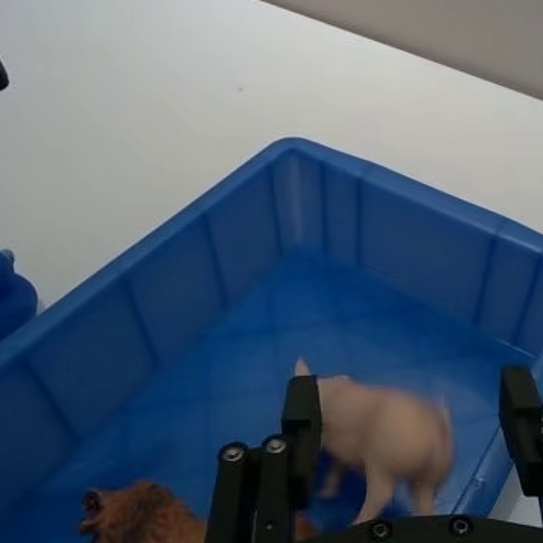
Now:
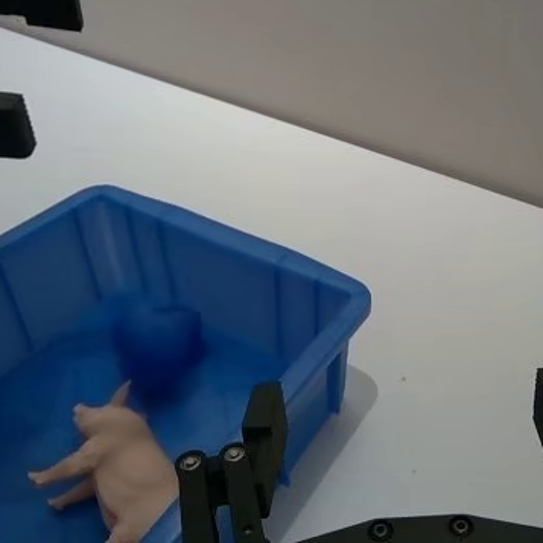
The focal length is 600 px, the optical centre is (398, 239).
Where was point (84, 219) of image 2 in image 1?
[277, 174]
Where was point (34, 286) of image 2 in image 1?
[233, 242]
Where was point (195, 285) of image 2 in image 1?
[389, 246]
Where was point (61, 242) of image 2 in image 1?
[258, 197]
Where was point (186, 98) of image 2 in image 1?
[326, 31]
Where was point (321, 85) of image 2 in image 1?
[474, 21]
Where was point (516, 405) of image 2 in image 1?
out of view
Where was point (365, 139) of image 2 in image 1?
[517, 81]
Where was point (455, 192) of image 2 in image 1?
out of view
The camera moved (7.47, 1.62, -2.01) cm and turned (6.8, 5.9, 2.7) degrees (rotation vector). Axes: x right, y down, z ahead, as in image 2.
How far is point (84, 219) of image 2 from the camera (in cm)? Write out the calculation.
Same point in image 1: (277, 174)
Lens distortion: small
With the camera's turn undone = (277, 174) rotated by (-6.8, -5.9, -2.7) degrees = (211, 252)
Parallax in x = 211 - 84 = 127 px
Pixels from centre = 211 - 398 = -187 px
Depth = (focal length · move right - pixels from centre · move ahead) / parallax = (600 · 7.47 - (-187) · (-2.01)) / 127 = (4482 - 375.87) / 127 = 4106.13 / 127 = 32.3 cm
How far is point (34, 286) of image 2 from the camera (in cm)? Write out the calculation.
Same point in image 1: (233, 242)
Lens distortion: small
With the camera's turn undone = (233, 242) rotated by (-6.8, -5.9, -2.7) degrees = (165, 325)
Parallax in x = 165 - 34 = 131 px
Pixels from centre = 165 - 398 = -233 px
Depth = (focal length · move right - pixels from centre · move ahead) / parallax = (600 · 7.47 - (-233) · (-2.01)) / 131 = (4482 - 468.33) / 131 = 4013.67 / 131 = 30.6 cm
